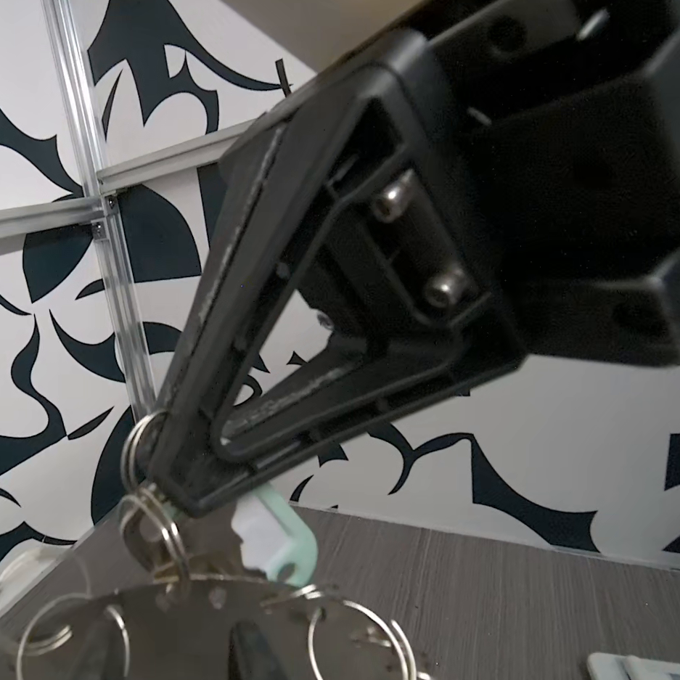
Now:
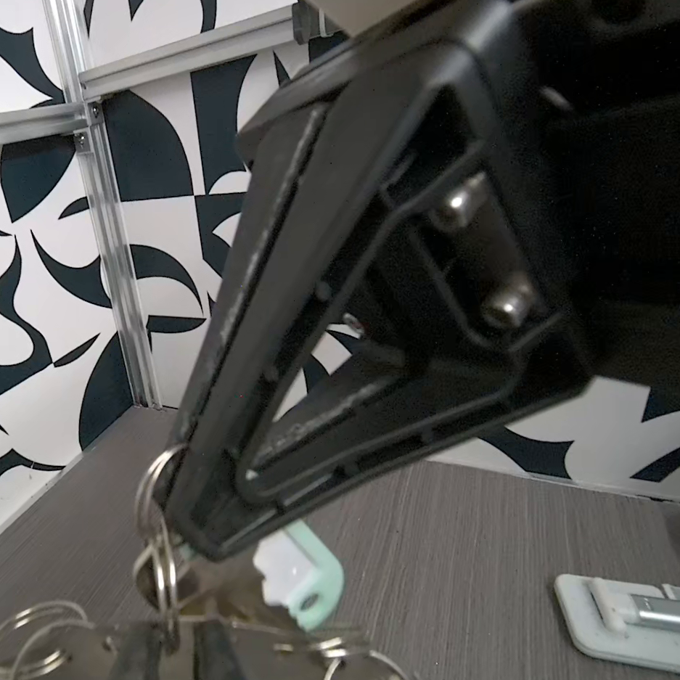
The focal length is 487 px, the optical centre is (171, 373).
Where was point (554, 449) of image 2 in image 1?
[577, 520]
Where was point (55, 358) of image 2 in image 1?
[69, 430]
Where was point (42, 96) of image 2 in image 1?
[63, 192]
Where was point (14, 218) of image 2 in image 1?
[34, 299]
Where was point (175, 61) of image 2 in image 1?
[183, 158]
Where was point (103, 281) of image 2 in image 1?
[117, 356]
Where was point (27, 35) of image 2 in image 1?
[51, 141]
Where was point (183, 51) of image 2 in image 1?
[190, 149]
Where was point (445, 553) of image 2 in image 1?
[468, 630]
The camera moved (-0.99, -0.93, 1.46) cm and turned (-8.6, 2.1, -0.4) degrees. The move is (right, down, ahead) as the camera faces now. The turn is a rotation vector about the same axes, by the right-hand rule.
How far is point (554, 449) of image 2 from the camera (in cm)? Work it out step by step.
Match in image 1: (577, 520)
Lens distortion: small, but non-square pixels can throw off triangulation
Depth ≈ 55.3 cm
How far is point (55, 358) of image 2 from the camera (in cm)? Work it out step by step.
Match in image 1: (69, 430)
Lens distortion: small
With the camera's turn undone = (69, 430) rotated by (8.6, -2.1, 0.4) degrees = (51, 356)
Disparity in x = 51 − 55 = -4 px, too small to triangulate
Depth ≈ 70.1 cm
